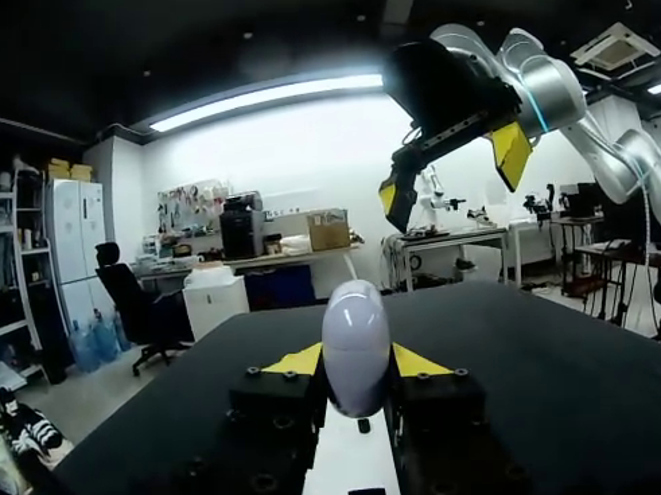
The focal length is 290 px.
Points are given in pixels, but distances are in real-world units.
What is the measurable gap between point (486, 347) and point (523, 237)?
331.5 centimetres

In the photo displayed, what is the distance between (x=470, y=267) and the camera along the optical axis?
2.789 meters

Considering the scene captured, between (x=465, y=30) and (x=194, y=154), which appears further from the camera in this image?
(x=194, y=154)

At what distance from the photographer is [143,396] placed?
301 mm

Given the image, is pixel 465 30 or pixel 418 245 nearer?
pixel 465 30

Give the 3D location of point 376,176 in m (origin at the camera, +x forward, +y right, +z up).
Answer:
(3.030, 0.496, 0.778)

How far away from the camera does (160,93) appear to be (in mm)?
2737

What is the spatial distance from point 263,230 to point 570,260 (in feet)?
10.776

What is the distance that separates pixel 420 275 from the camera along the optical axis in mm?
2882

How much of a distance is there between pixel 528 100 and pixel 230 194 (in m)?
3.283

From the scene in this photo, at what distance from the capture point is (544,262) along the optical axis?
2865mm

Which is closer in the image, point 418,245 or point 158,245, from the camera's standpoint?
point 418,245

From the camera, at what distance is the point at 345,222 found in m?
2.497

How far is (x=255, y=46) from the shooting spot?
2.503 meters

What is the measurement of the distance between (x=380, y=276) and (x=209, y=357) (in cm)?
274.9

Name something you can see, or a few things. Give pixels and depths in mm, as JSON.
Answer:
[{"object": "case", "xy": [356, 362], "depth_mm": 86}]

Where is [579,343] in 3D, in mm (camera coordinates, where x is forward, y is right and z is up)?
(249, 321, -133)

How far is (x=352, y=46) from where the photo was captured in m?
2.602
